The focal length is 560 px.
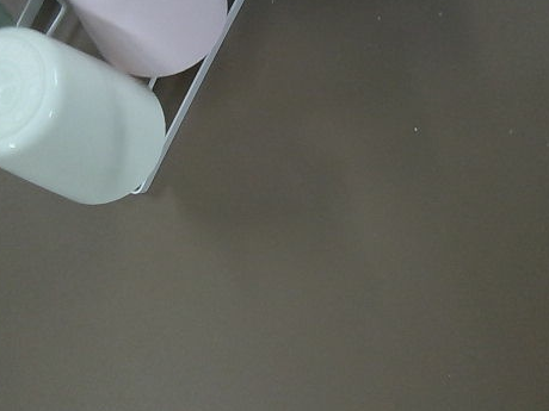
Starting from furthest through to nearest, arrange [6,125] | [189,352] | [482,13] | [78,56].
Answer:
[189,352], [482,13], [78,56], [6,125]

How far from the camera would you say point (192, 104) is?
372 millimetres

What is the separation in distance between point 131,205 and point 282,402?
0.545 ft

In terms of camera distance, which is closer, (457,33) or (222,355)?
(457,33)

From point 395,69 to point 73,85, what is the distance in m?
0.213

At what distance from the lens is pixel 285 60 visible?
365 millimetres

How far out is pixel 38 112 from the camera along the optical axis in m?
0.218

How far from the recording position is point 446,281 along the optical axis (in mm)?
362

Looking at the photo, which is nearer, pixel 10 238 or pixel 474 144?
pixel 474 144

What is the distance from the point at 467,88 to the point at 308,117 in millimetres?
103

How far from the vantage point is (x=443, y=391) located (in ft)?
1.198

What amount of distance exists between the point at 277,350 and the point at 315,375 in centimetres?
3.0

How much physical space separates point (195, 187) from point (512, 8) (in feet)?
0.775

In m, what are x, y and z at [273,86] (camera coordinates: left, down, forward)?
(0.000, -0.080, 0.367)

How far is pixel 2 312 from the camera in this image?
391 mm

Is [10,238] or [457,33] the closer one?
[457,33]

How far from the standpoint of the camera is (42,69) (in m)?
0.219

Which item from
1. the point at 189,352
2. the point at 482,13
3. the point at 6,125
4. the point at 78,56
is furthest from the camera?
the point at 189,352

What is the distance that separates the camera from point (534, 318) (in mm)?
357

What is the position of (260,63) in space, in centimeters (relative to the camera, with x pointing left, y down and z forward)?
(0.9, -9.5, 36.7)

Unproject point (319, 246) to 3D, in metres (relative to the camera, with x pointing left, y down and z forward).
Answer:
(-0.030, 0.027, 0.369)

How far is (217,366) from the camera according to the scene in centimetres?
37.9

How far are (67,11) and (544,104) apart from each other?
0.323 metres
